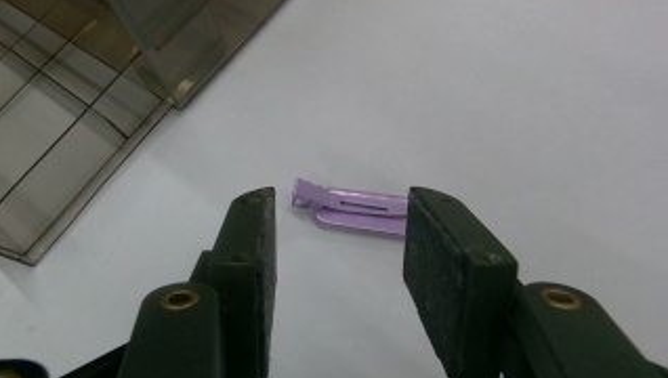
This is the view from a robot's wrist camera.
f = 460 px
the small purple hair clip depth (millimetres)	172
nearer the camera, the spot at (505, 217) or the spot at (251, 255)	spot at (251, 255)
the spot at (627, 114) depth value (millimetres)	181
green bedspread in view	no
